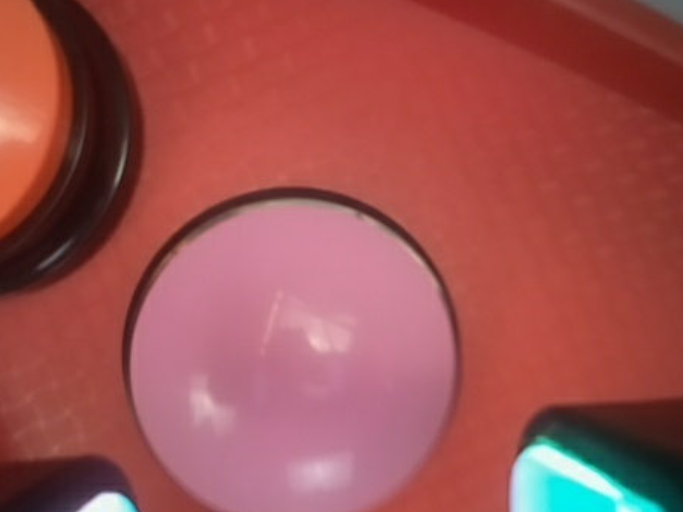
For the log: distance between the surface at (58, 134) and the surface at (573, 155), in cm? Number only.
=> 13.6
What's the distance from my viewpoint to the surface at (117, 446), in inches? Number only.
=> 5.3
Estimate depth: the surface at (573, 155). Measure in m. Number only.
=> 0.150
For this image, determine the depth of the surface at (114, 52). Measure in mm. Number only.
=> 133
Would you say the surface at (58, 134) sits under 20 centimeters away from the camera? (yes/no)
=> yes
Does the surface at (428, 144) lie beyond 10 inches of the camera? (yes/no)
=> no
